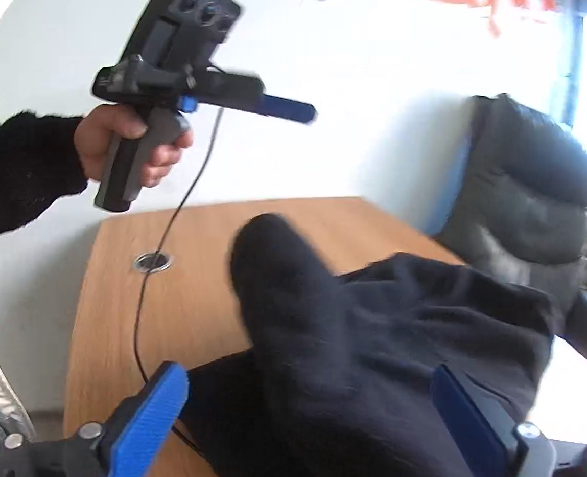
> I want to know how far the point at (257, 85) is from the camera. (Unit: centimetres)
19.4 cm
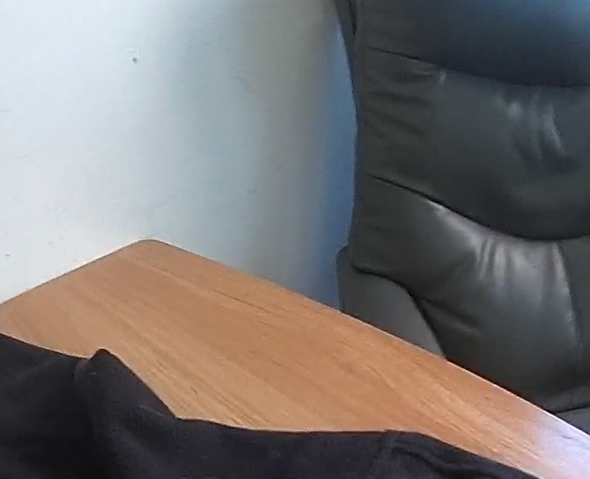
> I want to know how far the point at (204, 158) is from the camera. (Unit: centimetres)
77.0 cm
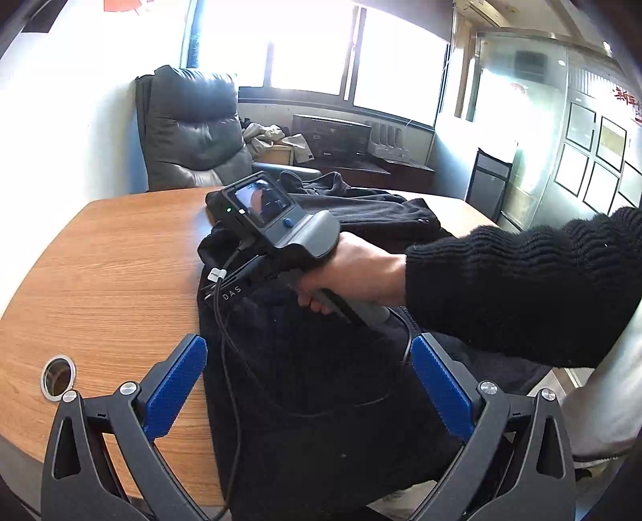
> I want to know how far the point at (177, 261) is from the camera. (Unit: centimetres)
37.3 cm
